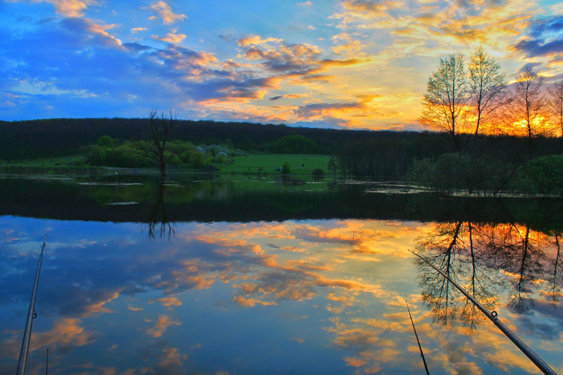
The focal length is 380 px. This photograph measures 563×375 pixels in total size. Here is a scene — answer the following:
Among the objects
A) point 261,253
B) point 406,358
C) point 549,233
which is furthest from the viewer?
point 549,233

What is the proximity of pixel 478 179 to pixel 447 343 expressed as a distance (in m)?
26.5

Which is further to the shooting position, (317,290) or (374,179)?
(374,179)

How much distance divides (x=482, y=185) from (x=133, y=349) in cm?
2908

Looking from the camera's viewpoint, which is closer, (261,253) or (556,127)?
(261,253)

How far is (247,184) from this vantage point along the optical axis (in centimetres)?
3891

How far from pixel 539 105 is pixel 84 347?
38.0 meters

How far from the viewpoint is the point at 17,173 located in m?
55.8

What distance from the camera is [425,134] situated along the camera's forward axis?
3500 centimetres

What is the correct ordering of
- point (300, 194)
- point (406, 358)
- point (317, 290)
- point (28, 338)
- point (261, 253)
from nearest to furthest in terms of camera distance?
point (28, 338)
point (406, 358)
point (317, 290)
point (261, 253)
point (300, 194)

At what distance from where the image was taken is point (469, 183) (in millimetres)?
28672

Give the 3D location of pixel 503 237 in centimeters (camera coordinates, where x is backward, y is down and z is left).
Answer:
(-1186, 159, -695)

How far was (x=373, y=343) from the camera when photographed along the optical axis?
470 cm

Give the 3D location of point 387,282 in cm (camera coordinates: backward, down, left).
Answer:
(-716, 181, -201)

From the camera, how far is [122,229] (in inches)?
468

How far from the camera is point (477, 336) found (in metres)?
5.05

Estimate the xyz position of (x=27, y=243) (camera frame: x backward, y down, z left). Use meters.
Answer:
(-9.48, 1.42, 6.37)

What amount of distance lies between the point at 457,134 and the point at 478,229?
22.0 metres

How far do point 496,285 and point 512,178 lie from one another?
23750 millimetres

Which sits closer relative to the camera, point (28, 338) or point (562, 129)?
point (28, 338)

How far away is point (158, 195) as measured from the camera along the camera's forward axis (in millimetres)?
23703

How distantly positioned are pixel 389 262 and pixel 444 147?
29387 millimetres

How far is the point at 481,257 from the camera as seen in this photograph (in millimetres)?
9328
